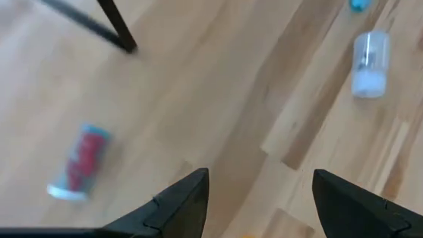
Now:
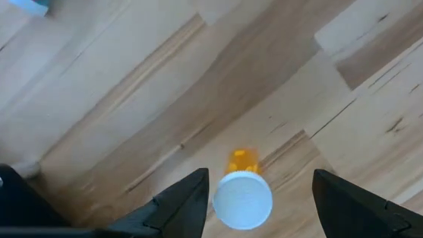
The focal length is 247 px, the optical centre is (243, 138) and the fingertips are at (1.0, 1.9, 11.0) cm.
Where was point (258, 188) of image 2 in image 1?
out of view
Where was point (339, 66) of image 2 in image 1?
[283, 160]
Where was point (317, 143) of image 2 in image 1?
[290, 213]
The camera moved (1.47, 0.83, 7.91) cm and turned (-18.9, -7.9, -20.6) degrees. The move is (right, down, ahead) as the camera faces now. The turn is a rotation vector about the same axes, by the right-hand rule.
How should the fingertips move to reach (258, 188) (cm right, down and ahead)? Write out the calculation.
Match in image 1: out of view, so can't triangulate
Depth: about 11.0 cm
Right of the camera = (x - centre x) * depth / focal length = (258 - 243) * 11.0 / 247 = 0.7 cm
Down from the camera = (y - centre y) * depth / focal length = (188 - 138) * 11.0 / 247 = 2.2 cm
From the fingertips = (right, down, depth) - fingertips = (0.7, 2.2, 11.0) - (1.0, 1.9, 11.0) = (-0.3, 0.3, 0.0) cm
Is that point where the fingertips would close? yes
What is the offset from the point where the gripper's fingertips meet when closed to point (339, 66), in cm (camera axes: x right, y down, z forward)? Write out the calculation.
Match in image 1: (283, 160)
Lens distortion: small
With the camera's turn undone = (283, 160) rotated by (18.9, 7.9, 20.6) degrees = (324, 98)
Disparity in y = 98 - 66 = 32 px
Pixels from centre = 98 - 138 = -40 px
Depth = (focal length * move down - pixels from centre * move ahead) / disparity = (247 * 0.83 - (-40) * 7.91) / 32 = (205.01 - (-316.4)) / 32 = 521.41 / 32 = 16.3 cm
Right of the camera = (x - centre x) * depth / focal length = (339 - 243) * 16.3 / 247 = 6.3 cm
Down from the camera = (y - centre y) * depth / focal length = (66 - 138) * 16.3 / 247 = -4.8 cm
From the fingertips = (right, down, depth) - fingertips = (6.3, -4.8, 16.3) - (1.0, 1.9, 11.0) = (5.3, -6.7, 5.3) cm
Is that point where the fingertips would close? no
